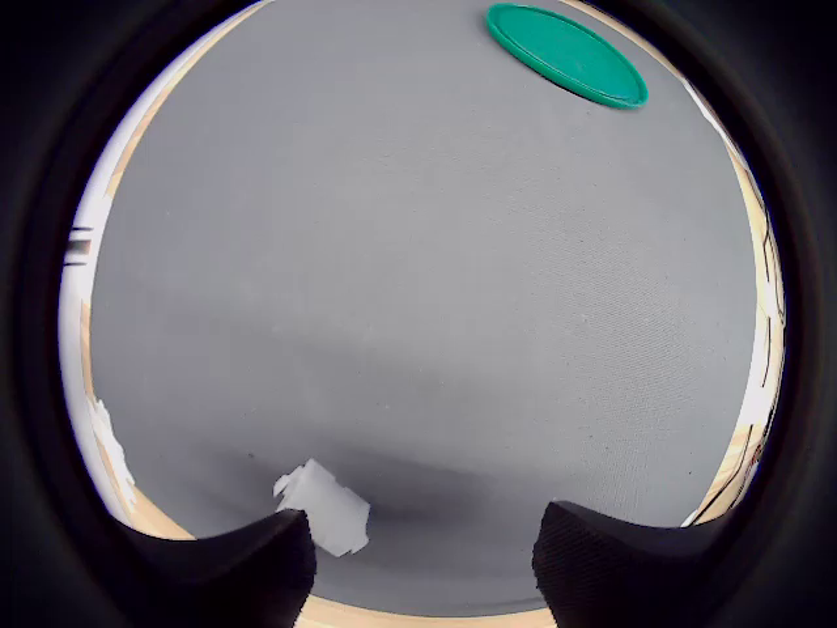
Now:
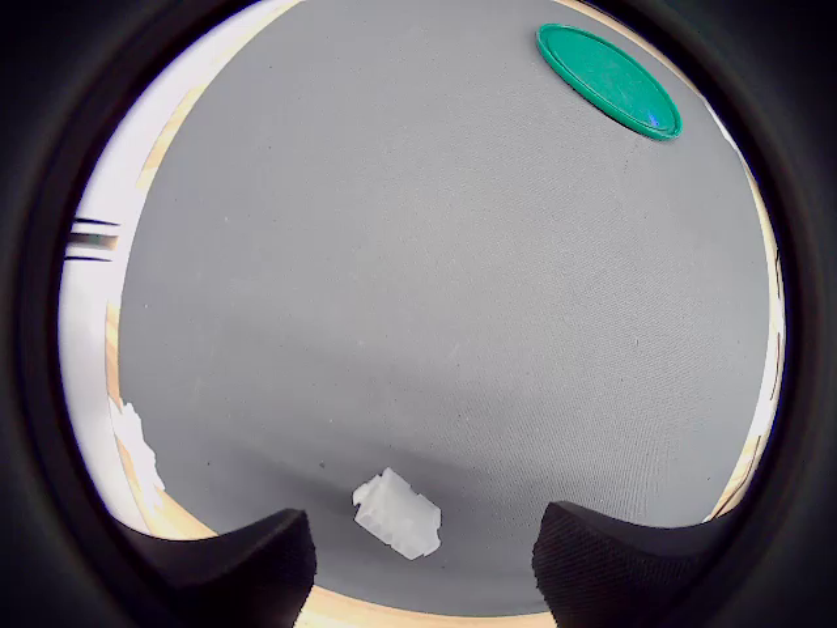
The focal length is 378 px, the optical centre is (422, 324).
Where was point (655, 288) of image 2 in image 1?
[610, 262]
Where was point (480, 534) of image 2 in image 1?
[418, 531]
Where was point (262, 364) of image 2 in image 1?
[192, 350]
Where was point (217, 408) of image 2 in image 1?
[160, 396]
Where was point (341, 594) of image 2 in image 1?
hidden
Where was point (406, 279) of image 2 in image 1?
[320, 256]
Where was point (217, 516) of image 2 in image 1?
[175, 505]
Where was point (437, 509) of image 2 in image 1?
[366, 504]
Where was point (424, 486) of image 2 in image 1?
[351, 477]
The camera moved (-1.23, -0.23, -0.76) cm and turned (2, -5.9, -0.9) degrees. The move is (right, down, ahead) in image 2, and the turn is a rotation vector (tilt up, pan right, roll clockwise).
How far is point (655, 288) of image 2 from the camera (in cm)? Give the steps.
Same point in image 1: (610, 262)
Lens distortion: too large to triangulate
Depth ≈ 10.1 cm
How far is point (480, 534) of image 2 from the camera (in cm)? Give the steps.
Same point in image 1: (418, 531)
Lens distortion: too large to triangulate
Depth ≈ 10.7 cm
